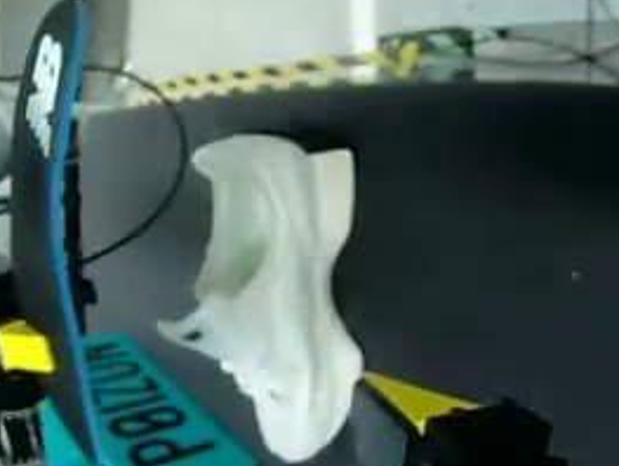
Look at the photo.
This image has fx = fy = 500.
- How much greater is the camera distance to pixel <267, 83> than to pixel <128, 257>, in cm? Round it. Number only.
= 87
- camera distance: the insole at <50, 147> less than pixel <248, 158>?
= yep
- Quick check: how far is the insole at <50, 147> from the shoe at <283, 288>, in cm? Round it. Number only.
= 21
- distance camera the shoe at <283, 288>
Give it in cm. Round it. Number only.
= 37
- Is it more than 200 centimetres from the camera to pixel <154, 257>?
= nope
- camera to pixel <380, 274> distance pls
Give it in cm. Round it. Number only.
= 40
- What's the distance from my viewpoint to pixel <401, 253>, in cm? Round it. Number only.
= 38
